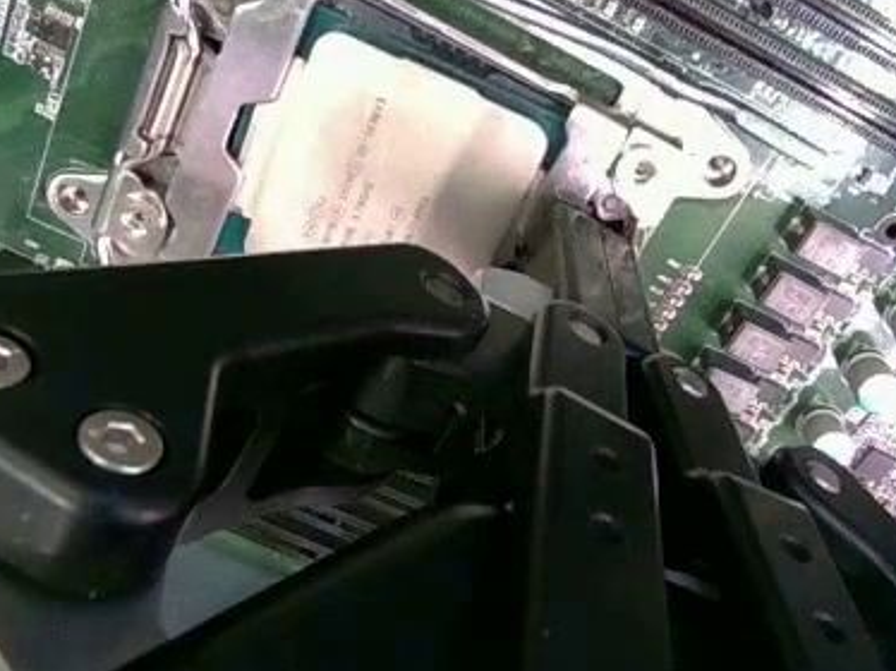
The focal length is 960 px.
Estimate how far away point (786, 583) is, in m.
0.09
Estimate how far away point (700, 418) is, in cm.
11.7
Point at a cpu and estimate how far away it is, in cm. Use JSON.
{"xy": [384, 173], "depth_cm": 15.0}
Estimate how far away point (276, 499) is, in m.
0.10
